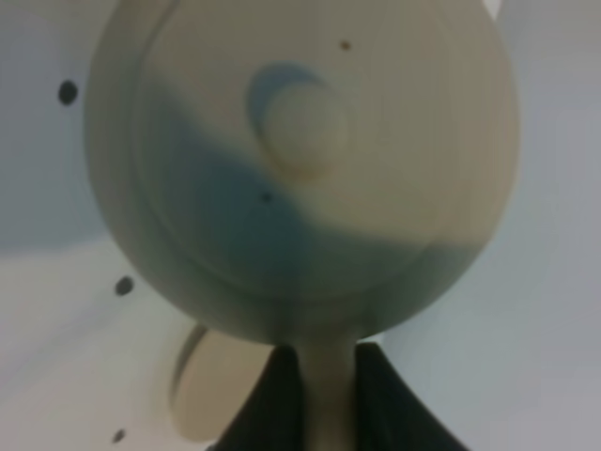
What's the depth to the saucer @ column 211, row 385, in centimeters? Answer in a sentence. In this image, the depth of the saucer @ column 211, row 385 is roughly 29.1 centimeters.
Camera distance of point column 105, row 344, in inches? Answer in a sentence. The z-distance from the camera to point column 105, row 344 is 8.4 inches.
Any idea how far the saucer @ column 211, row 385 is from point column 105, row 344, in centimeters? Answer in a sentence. Between the saucer @ column 211, row 385 and point column 105, row 344, the distance is 9.0 centimeters.
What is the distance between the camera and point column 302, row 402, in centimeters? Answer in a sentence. The range from the camera to point column 302, row 402 is 10.3 centimeters.
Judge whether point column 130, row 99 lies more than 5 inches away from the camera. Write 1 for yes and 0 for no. 1
